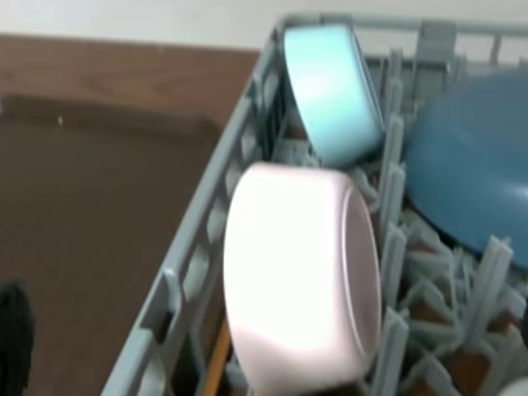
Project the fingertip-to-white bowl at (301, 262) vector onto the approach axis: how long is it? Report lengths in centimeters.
9.8 centimetres
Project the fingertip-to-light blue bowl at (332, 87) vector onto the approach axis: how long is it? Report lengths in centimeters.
25.9 centimetres
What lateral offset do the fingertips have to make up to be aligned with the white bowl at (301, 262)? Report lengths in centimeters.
Right by 1.2 centimetres
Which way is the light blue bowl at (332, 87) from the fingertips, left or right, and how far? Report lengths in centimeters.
Right by 4.0 centimetres
